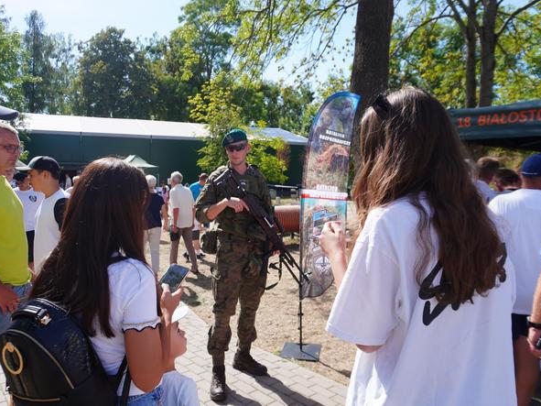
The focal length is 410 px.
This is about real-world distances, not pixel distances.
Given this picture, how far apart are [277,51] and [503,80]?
8.25 metres

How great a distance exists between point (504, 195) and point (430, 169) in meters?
2.30

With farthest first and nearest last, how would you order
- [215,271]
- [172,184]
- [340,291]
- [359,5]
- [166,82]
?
[166,82] > [172,184] > [359,5] > [215,271] > [340,291]

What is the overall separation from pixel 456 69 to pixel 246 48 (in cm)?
909

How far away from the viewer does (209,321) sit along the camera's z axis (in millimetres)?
5432

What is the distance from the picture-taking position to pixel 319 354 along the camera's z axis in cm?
432

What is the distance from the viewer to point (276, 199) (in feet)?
64.6

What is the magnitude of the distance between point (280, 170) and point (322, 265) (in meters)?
12.6

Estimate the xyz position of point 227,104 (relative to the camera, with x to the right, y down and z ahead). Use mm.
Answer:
(-1674, -3845, 15996)

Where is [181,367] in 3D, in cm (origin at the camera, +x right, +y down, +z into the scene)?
(-87, 160, 401)

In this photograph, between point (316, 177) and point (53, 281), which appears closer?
point (53, 281)

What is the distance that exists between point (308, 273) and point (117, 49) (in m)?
47.6

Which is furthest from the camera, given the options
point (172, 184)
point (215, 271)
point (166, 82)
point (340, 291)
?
point (166, 82)

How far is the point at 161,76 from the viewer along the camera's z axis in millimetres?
43549

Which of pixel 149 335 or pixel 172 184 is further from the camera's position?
pixel 172 184

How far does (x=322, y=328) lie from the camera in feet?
16.8

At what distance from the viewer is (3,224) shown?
9.10 ft

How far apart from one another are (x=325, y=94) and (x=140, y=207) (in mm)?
12633

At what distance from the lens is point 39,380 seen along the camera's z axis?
1297mm

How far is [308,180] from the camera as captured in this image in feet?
13.3

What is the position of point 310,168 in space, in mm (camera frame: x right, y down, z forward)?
(395, -342, 4048)

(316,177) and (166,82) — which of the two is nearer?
(316,177)

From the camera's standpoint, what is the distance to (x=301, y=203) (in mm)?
4153
